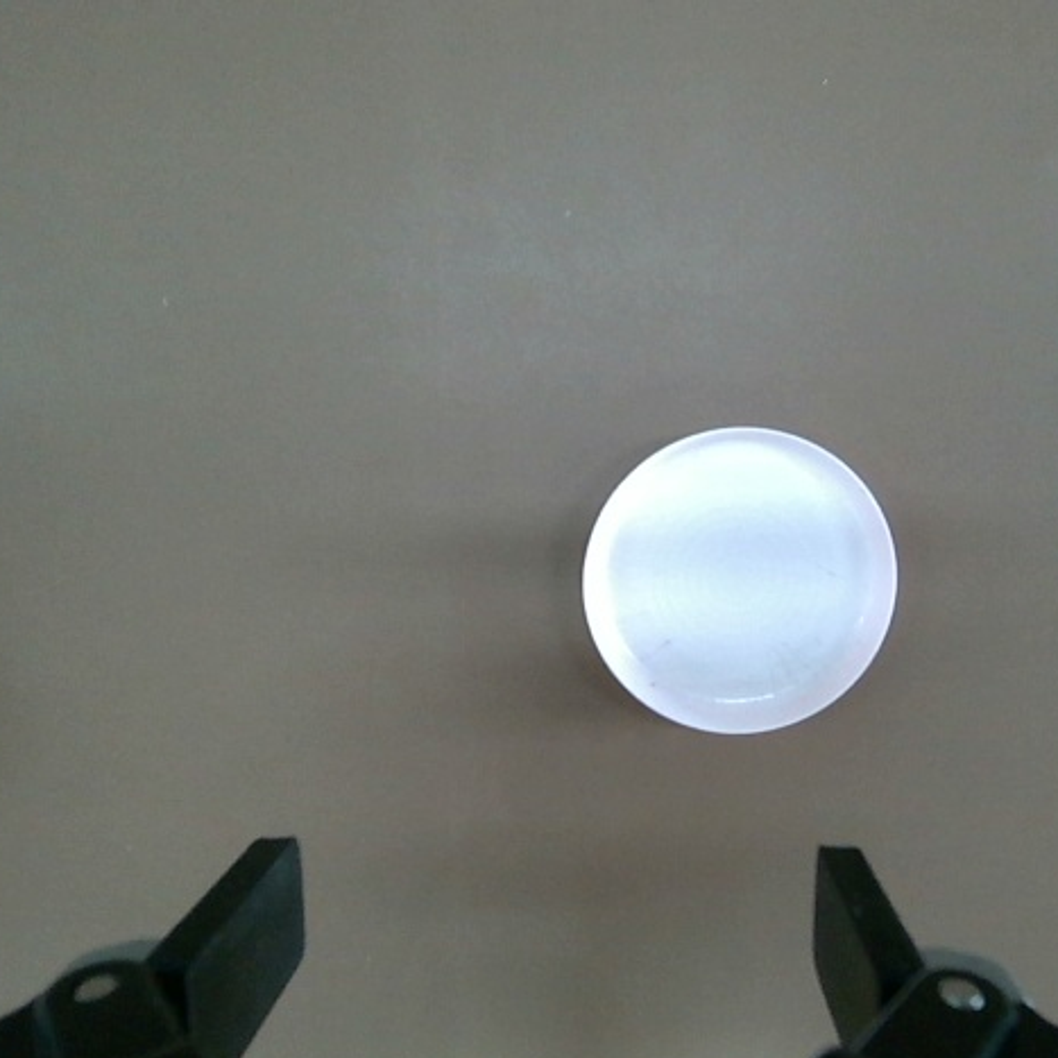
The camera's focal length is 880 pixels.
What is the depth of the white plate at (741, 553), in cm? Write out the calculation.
Physical size: about 18.4 cm
Edge pixels: (629, 690), (849, 471)
Size in the image = sqrt((849 - 629)^2 + (690 - 471)^2) = 310 px
Distance = focal length * physical size / size in the image = 880 * 18.4 / 310 = 52.2 cm
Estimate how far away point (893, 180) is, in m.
0.494
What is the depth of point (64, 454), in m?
0.523
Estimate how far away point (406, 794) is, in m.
0.560
